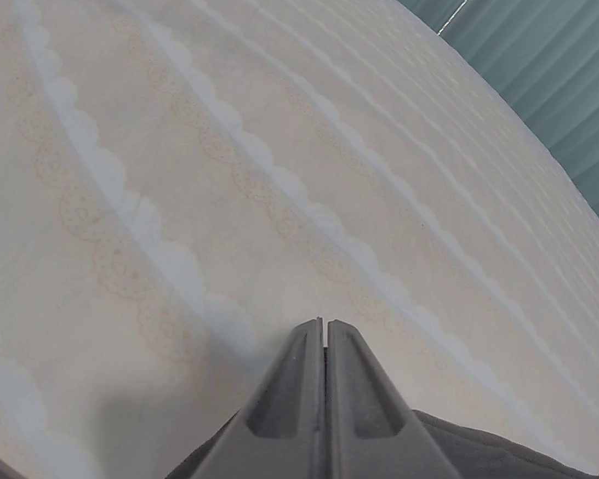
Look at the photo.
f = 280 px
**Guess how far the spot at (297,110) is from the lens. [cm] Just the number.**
18.8

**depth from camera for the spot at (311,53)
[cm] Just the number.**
24.1

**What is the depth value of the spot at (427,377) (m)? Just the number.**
0.141

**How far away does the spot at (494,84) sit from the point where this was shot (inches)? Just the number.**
40.0

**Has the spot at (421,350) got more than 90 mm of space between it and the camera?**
yes

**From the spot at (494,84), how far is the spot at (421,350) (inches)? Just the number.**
56.6

